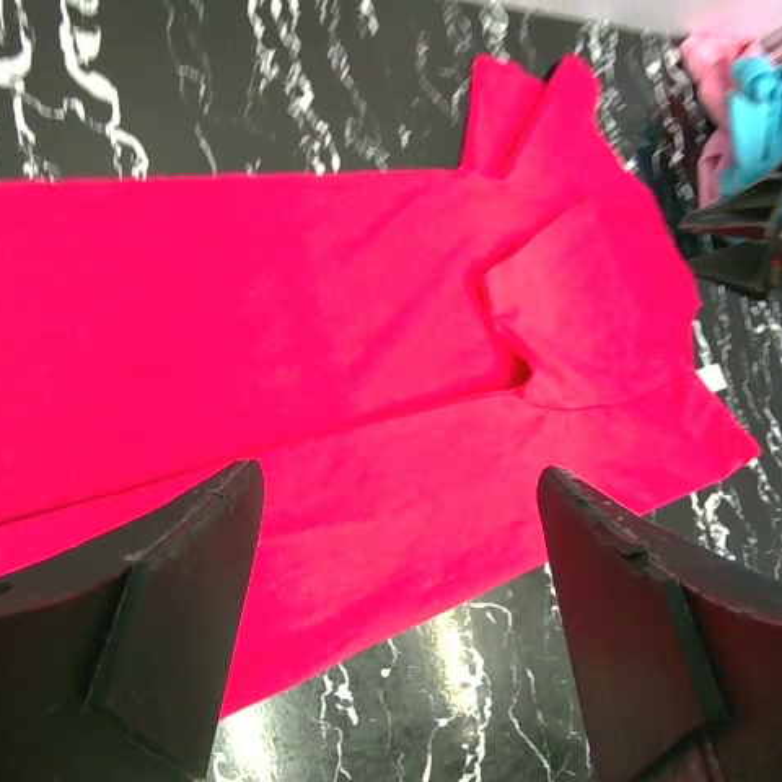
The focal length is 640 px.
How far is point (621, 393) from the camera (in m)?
0.553
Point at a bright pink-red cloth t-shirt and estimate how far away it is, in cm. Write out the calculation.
Location: (294, 326)
Endpoints: (247, 176), (349, 655)
Span in pixels = √((349 - 247)² + (655 - 176)²) = 490 px
Real span ≈ 31.8 cm
Distance = focal length · real span / span in pixels = 640 · 31.8 / 490 = 41.5 cm
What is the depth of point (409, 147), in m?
0.493
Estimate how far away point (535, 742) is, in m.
0.465
